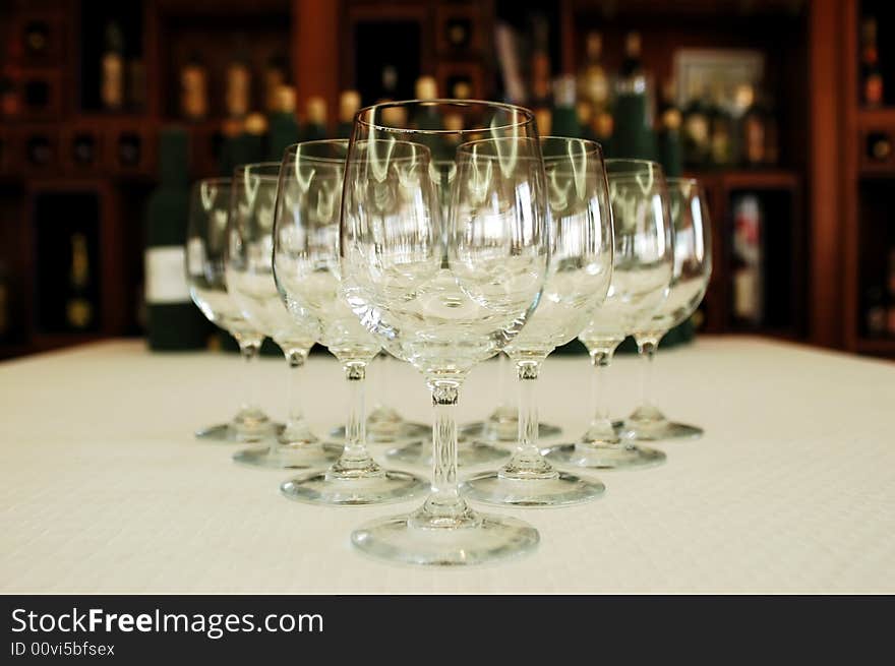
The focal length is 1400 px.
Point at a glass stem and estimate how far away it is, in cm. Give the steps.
Position in the image: (444, 451)
Endpoints: (443, 379), (444, 518)
Size in the image = √((444 - 443)² + (518 - 379)²) = 139 px
Physical size ≈ 6.0 cm
Distance from the camera = focal length × physical size / size in the image = 1400 × 6.0 / 139 = 60.4 cm
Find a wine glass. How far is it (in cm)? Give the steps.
Position in the image: (442, 287)
Endpoints: (442, 100), (442, 563)
Size in the image = 563 - 100 = 463 px
Physical size ≈ 19.2 cm
Distance from the camera = focal length × physical size / size in the image = 1400 × 19.2 / 463 = 58.1 cm
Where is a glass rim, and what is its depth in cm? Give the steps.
Position in the image: (443, 102)
Endpoints: (354, 116), (533, 114)
Size in the image = √((533 - 354)² + (116 - 114)²) = 179 px
Physical size ≈ 7.6 cm
Distance from the camera = focal length × physical size / size in the image = 1400 × 7.6 / 179 = 59.4 cm
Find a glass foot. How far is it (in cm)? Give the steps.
Position in the image: (444, 539)
Endpoints: (351, 539), (538, 539)
Size in the image = 538 - 351 = 187 px
Physical size ≈ 7.8 cm
Distance from the camera = focal length × physical size / size in the image = 1400 × 7.8 / 187 = 58.4 cm
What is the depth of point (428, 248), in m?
0.58
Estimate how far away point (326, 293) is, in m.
0.70
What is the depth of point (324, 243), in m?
0.71
